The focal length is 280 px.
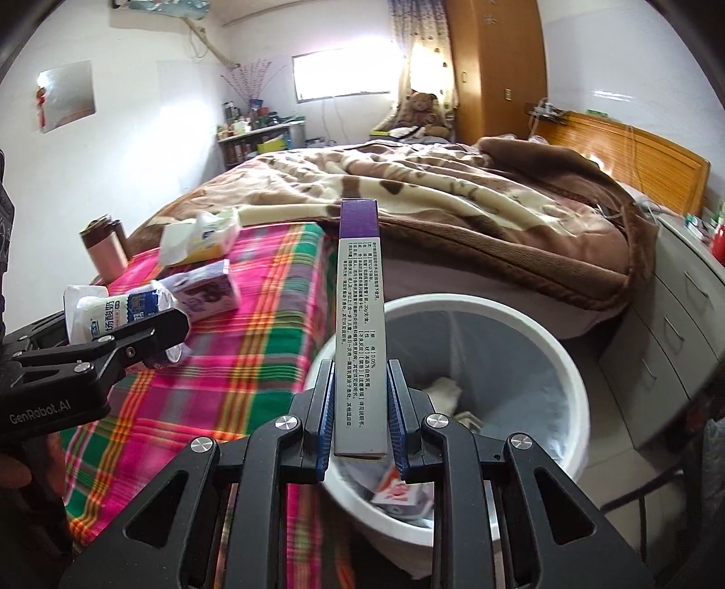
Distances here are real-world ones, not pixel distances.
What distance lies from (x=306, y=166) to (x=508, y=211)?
2.860ft

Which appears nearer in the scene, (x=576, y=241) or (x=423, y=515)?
(x=423, y=515)

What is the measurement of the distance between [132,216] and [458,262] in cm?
176.0

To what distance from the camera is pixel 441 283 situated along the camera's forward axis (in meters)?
0.53

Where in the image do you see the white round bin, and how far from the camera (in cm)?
(535, 326), 23.5 cm

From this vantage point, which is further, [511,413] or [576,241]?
[576,241]

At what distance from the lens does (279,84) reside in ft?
6.64

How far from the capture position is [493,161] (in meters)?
0.95

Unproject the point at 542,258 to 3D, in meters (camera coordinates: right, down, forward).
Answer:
(0.373, -0.084, 0.463)

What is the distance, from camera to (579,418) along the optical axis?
15.3cm

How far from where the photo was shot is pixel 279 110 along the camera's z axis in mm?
2203

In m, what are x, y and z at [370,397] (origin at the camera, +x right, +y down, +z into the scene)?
(0.006, 0.037, 0.102)

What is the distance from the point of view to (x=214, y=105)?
72.17 inches

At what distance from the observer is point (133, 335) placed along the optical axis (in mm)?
93

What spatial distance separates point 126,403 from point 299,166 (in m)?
1.11

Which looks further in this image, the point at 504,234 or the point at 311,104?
the point at 311,104

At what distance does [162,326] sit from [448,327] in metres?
0.27

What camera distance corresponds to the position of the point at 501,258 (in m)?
0.48
